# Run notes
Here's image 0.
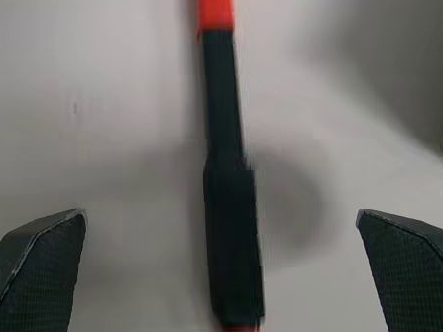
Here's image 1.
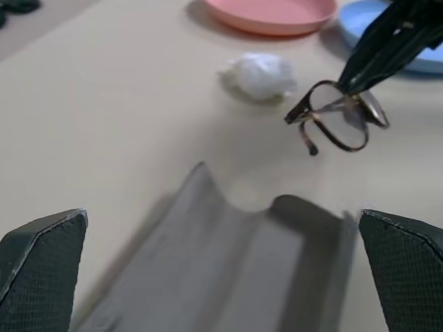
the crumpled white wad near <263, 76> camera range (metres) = 0.38
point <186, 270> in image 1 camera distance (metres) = 0.24
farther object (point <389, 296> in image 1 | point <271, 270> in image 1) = point <271, 270> in image 1
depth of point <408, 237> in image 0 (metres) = 0.08
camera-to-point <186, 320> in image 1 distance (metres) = 0.21
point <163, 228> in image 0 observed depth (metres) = 0.10
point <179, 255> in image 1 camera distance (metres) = 0.24
